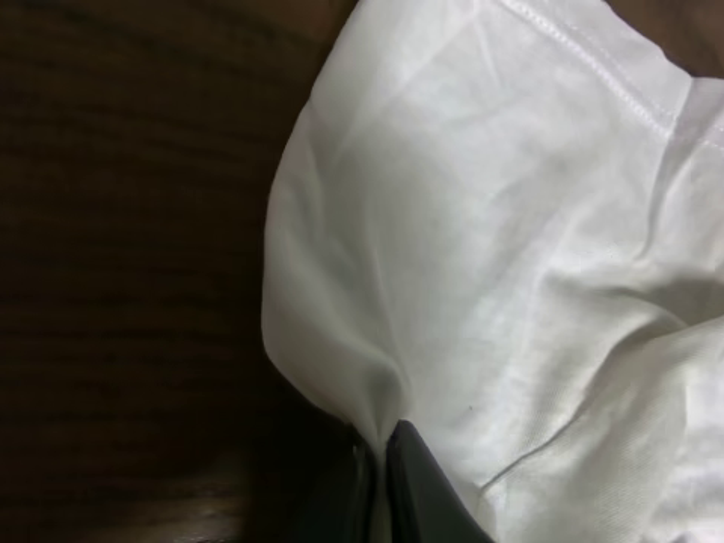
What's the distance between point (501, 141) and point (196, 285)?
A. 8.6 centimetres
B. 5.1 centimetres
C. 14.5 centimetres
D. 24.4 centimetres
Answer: A
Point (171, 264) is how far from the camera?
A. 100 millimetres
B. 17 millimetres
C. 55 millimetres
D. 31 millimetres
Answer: A
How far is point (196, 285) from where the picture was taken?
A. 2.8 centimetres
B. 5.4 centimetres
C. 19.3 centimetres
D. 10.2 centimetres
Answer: D
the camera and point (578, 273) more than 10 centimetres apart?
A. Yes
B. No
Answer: A
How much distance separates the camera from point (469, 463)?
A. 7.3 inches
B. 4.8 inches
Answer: B
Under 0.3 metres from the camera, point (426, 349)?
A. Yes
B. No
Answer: A
